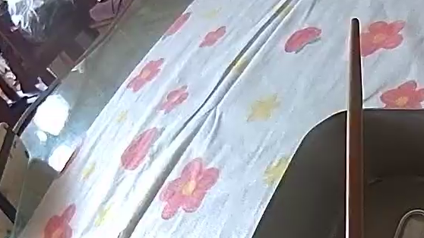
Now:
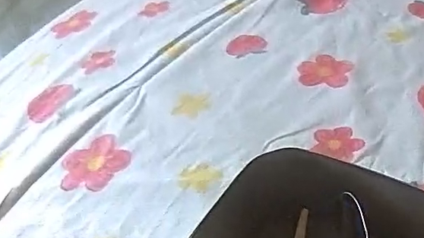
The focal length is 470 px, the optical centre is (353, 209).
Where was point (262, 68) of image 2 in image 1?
[320, 54]
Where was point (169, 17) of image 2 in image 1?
[227, 39]
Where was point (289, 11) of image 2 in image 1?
out of view
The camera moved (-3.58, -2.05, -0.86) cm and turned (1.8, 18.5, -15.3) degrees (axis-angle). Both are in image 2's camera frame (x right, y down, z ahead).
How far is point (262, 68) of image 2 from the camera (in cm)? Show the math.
In image 1: (320, 54)
Lens distortion: too large to triangulate
Depth ≈ 35.6 cm
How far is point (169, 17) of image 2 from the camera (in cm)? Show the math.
In image 1: (227, 39)
Lens distortion: too large to triangulate
Depth ≈ 41.2 cm
